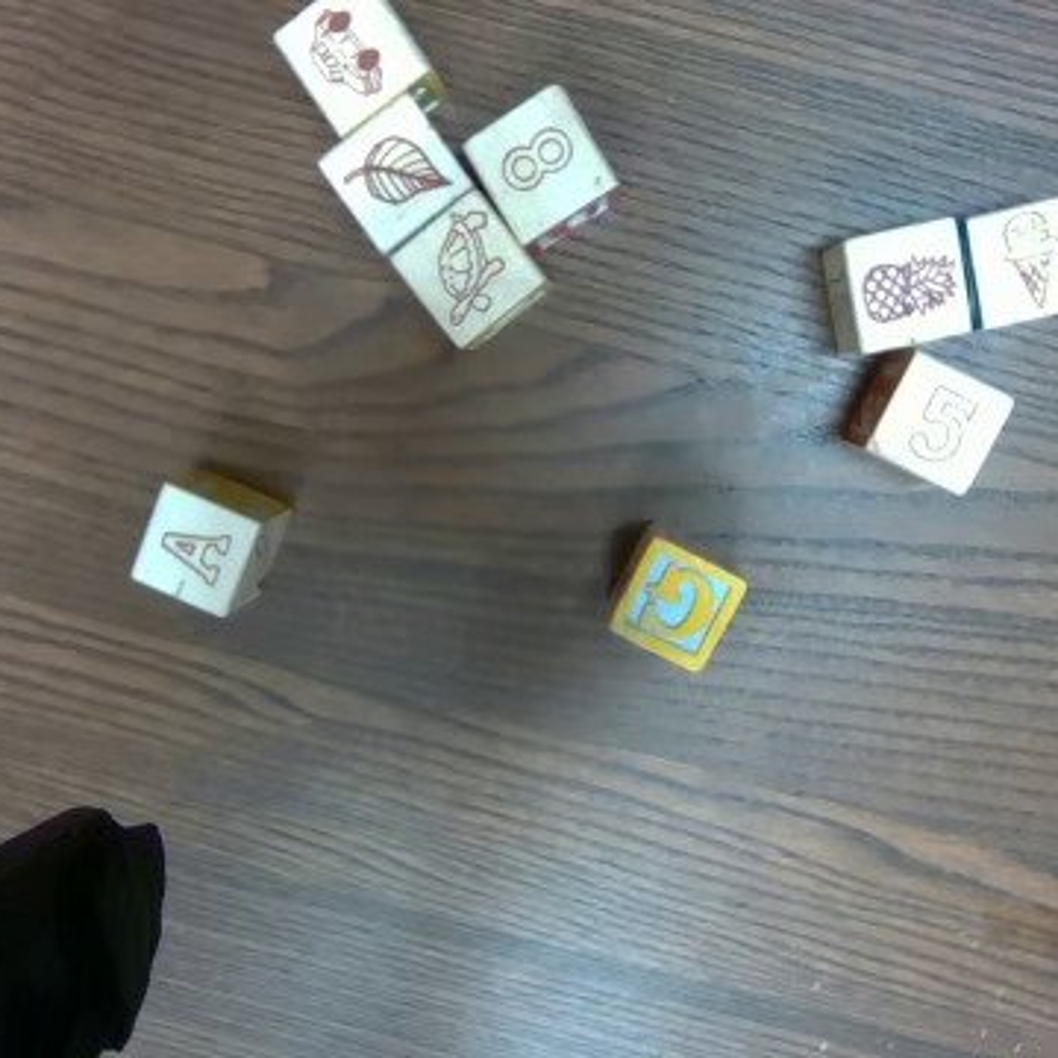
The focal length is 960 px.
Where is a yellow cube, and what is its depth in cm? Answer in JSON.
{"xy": [683, 592], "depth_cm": 26.5}
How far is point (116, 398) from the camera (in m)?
0.290
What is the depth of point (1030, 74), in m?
0.268
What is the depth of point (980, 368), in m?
0.282
